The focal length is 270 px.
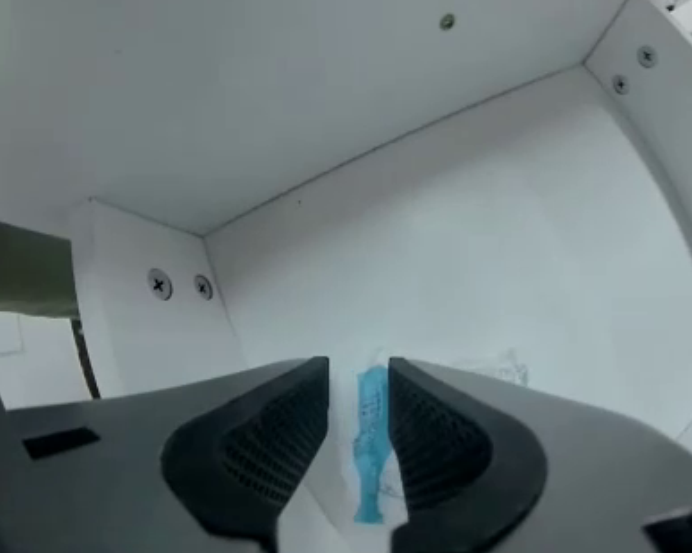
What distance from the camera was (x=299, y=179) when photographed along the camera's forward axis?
153 mm

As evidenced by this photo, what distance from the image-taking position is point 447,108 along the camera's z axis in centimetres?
13.7

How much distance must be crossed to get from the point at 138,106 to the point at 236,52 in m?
0.036

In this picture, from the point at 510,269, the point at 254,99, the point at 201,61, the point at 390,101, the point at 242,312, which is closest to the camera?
the point at 201,61

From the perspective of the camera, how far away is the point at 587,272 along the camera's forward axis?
130 millimetres

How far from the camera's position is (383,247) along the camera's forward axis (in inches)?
6.04

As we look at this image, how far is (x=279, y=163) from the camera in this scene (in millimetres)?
129

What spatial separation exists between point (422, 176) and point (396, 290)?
7.0cm

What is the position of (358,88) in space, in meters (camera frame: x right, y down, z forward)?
(0.005, -0.079, 0.097)

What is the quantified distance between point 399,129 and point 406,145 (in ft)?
0.040

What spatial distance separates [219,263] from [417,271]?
12.6cm

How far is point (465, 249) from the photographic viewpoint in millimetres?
145

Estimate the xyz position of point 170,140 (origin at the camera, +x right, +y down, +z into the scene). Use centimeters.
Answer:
(-6.7, -4.8, 8.3)

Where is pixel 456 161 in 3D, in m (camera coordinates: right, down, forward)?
(0.068, -0.068, 0.146)

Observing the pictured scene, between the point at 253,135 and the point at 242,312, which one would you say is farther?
the point at 242,312

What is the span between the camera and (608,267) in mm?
126

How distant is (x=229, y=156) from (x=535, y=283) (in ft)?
0.566

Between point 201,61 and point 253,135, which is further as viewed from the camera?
point 253,135

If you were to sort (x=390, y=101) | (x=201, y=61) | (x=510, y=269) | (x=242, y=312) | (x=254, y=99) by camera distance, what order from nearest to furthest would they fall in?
(x=201, y=61) → (x=254, y=99) → (x=390, y=101) → (x=510, y=269) → (x=242, y=312)

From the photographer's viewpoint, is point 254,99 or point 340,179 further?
point 340,179

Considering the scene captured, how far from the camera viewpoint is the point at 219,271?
172 mm

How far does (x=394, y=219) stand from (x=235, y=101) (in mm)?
104

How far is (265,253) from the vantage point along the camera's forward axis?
0.546 ft
